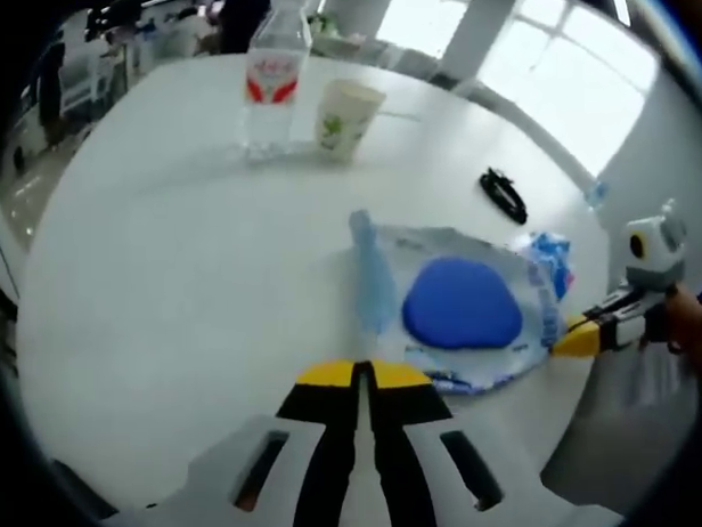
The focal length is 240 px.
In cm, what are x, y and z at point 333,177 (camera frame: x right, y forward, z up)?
(-1.8, 23.3, 8.6)

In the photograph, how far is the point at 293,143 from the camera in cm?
25.3

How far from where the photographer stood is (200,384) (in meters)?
0.103

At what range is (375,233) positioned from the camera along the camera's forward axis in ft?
0.576

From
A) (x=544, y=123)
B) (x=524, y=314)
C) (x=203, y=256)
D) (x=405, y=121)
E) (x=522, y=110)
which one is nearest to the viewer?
(x=203, y=256)

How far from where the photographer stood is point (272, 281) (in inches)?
6.03

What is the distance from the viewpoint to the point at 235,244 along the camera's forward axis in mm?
160

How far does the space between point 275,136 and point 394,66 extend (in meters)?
2.438

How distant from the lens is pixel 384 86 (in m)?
0.581

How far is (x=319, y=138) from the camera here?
0.777 ft

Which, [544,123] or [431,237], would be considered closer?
[431,237]

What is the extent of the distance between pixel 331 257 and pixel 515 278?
0.171 metres

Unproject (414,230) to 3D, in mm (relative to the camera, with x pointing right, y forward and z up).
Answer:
(50, 186, 26)

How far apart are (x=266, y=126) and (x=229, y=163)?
0.052m

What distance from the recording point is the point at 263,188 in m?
0.198

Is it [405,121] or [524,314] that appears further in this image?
[405,121]

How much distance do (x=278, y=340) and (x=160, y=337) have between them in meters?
0.077
